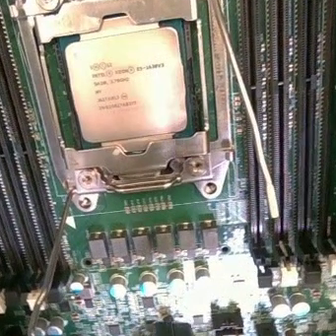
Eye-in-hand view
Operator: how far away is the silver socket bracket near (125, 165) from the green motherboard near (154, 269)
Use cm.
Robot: 5.7 centimeters.
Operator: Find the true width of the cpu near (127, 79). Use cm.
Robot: 4.4 centimeters.
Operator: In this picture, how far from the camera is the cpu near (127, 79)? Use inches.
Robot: 5.8 inches.
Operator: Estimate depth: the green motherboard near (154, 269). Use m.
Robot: 0.192 meters.
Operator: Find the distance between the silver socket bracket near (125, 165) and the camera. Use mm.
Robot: 162 millimeters.
